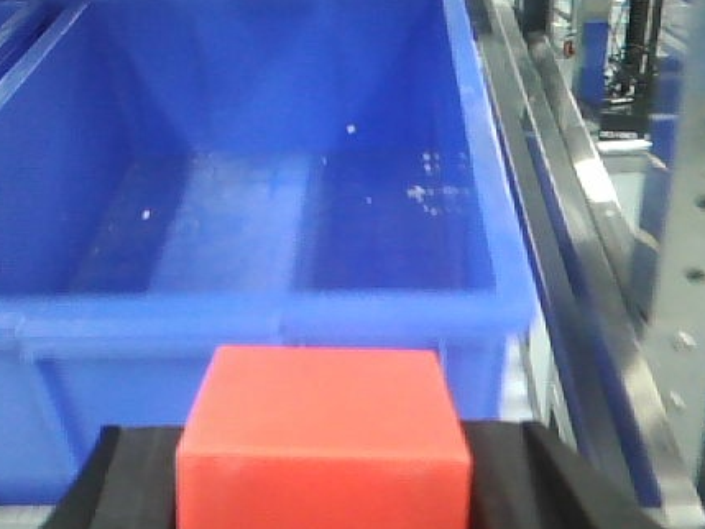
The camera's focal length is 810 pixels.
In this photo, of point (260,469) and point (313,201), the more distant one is point (313,201).
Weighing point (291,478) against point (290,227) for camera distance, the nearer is point (291,478).
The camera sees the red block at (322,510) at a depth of 9.1 cm.
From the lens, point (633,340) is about 56.3 cm away.
